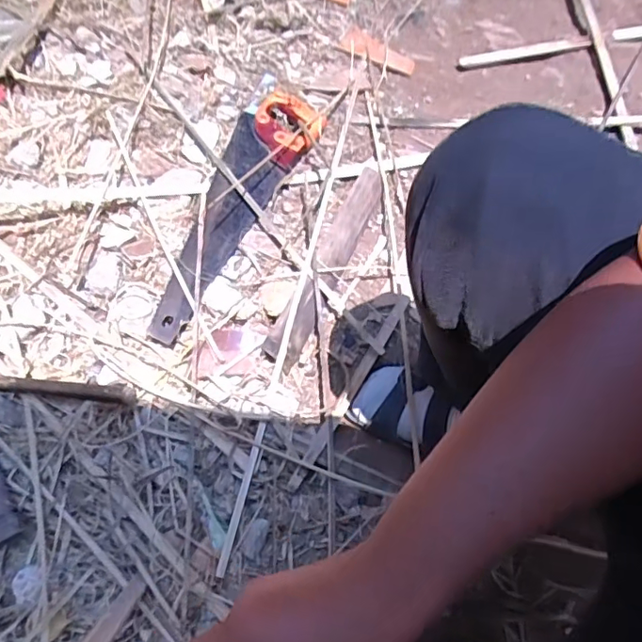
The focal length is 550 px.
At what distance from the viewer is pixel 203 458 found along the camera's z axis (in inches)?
26.58

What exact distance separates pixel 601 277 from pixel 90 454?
23.69 inches

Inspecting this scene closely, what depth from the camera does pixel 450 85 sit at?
1.028 metres

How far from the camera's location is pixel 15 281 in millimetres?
781

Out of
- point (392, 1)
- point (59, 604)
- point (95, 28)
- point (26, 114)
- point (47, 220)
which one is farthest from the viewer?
point (392, 1)

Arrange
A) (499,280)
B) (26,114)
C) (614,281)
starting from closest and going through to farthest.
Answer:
(614,281) → (499,280) → (26,114)

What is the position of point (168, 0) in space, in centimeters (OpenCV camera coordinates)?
(-30.0, -63.1, 107.7)

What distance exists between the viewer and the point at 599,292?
0.923 feet

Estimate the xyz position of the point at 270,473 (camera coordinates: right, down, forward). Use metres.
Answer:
(-0.061, 0.185, 0.666)

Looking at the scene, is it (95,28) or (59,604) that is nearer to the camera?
(59,604)

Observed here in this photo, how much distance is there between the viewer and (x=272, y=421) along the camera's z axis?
676 mm

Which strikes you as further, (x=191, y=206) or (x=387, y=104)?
(x=387, y=104)

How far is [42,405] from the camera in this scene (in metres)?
0.704

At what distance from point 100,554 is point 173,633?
0.401ft

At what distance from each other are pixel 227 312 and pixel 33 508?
33.2 cm

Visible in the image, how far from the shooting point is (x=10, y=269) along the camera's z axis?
78.8 cm

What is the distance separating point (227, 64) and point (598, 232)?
0.866 m

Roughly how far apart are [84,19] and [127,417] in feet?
2.628

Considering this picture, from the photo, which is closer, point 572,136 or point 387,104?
point 572,136

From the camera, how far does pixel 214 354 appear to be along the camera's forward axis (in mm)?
721

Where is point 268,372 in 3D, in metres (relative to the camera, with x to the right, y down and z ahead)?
(-0.069, 0.068, 0.722)

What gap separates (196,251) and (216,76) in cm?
41.0

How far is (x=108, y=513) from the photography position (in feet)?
2.124
